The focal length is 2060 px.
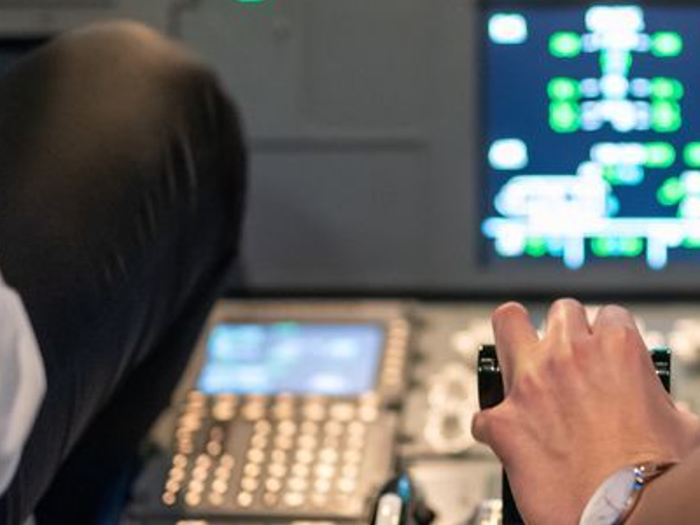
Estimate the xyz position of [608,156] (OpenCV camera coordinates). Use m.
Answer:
(0.38, -0.16, 3.02)

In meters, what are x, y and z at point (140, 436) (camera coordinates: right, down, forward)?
(-0.27, 0.23, 2.71)

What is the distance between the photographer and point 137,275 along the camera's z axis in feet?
7.53

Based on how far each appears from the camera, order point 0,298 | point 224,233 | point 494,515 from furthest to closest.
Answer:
point 224,233 > point 494,515 > point 0,298

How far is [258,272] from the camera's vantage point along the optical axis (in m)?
3.14

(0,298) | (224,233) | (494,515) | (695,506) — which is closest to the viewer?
(695,506)

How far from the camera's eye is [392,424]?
2.74 m

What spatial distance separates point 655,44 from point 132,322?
1.05 meters

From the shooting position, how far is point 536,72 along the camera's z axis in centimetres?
303

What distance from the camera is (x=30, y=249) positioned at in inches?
82.1

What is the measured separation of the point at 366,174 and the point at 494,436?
1.43 metres

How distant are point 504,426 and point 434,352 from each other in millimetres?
1261

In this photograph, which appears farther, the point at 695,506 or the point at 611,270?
the point at 611,270

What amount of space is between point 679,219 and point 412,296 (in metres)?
0.42

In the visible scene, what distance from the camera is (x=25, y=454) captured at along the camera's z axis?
1973 millimetres

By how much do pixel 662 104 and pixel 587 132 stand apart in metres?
0.12

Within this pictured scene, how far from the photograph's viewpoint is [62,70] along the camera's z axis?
2430 mm

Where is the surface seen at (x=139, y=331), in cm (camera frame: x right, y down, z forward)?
(-24, 8, 236)

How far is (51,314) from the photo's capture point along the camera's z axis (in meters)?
2.05

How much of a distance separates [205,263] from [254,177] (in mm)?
445

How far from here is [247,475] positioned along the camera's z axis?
8.59ft

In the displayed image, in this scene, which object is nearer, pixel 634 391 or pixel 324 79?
pixel 634 391
